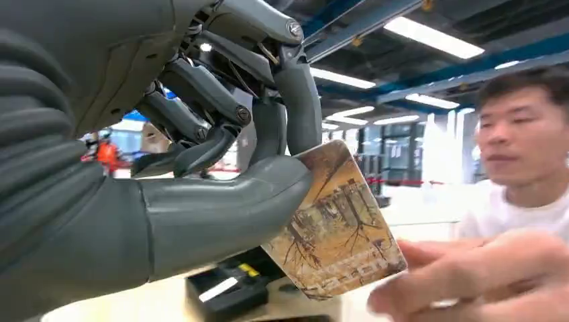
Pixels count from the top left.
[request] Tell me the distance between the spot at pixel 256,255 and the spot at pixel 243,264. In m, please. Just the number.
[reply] 0.040
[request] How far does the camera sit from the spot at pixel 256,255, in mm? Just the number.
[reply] 714
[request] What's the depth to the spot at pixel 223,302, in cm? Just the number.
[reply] 56.2
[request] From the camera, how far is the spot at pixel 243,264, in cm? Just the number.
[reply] 71.9
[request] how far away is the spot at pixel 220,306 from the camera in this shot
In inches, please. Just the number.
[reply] 21.6
